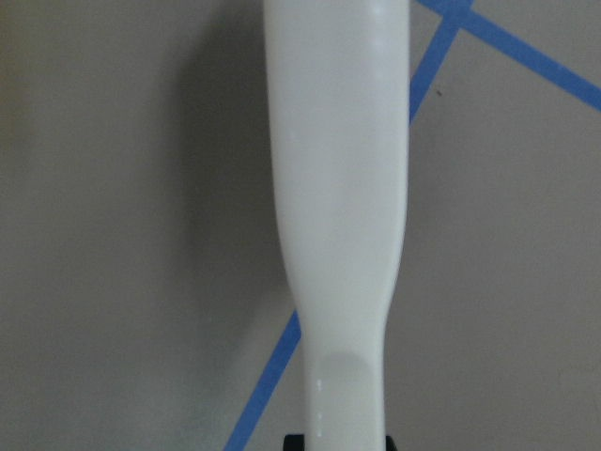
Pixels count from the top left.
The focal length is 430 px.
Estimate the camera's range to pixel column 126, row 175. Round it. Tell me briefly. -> Roughly 8 inches from the viewpoint.
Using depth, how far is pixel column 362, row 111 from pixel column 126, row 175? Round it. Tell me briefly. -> roughly 6 inches
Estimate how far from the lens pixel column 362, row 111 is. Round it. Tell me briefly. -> Approximately 4 inches.
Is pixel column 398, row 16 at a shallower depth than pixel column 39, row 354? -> Yep.
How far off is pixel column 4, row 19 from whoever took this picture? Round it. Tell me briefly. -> Roughly 8 inches.
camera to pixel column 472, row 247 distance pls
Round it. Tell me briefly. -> The depth is 9 inches.
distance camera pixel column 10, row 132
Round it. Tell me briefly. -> I'd estimate 8 inches.
